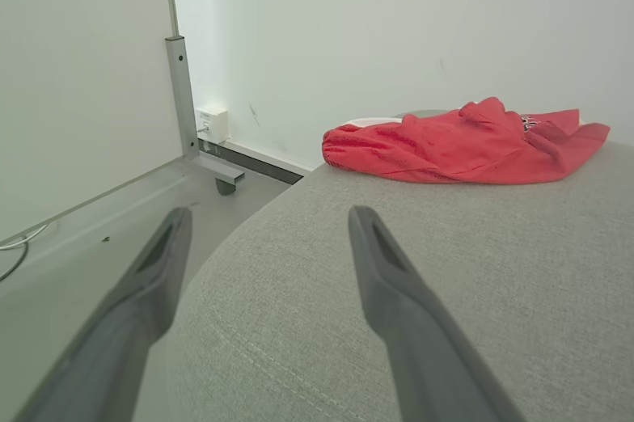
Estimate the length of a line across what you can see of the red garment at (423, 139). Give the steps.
Actual span ~ 30.1 cm
Edges: (323, 137), (602, 143)
Apparent span = sqrt((602 - 323)**2 + (143 - 137)**2) = 279 px
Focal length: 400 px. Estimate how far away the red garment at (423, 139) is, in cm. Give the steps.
Distance = focal length * actual span / apparent span = 400 * 30.1 / 279 = 43.2 cm
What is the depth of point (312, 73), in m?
0.873
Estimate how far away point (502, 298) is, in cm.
26.3
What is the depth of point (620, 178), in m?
0.362
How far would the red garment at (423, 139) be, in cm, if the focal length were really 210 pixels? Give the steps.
Distance = focal length * actual span / apparent span = 210 * 30.1 / 279 = 22.7 cm
